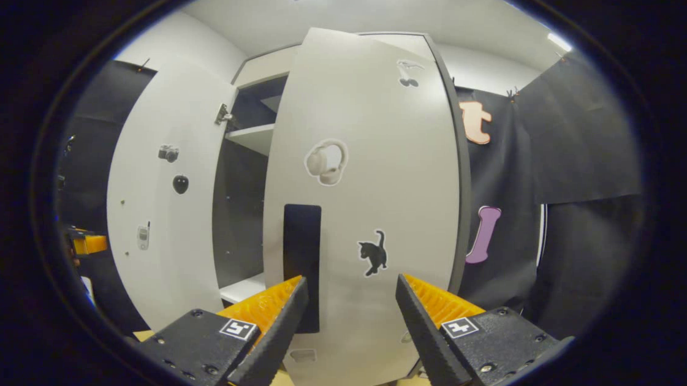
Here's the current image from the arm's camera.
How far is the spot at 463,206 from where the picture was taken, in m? 0.249
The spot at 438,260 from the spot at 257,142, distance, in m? 0.491
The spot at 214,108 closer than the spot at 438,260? no
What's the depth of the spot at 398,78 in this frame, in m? 0.286
